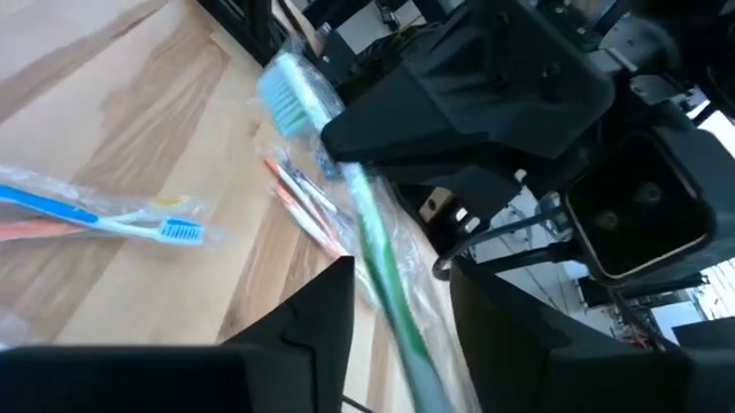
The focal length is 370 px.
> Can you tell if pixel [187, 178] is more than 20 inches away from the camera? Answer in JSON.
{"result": false}
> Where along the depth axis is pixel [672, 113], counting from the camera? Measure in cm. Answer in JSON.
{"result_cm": 13.3}
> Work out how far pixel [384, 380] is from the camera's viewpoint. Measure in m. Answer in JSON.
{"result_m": 0.403}
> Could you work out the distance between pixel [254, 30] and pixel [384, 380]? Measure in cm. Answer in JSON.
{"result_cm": 41.2}
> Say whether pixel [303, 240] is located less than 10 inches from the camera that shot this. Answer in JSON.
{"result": false}
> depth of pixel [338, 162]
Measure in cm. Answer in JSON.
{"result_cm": 11.2}
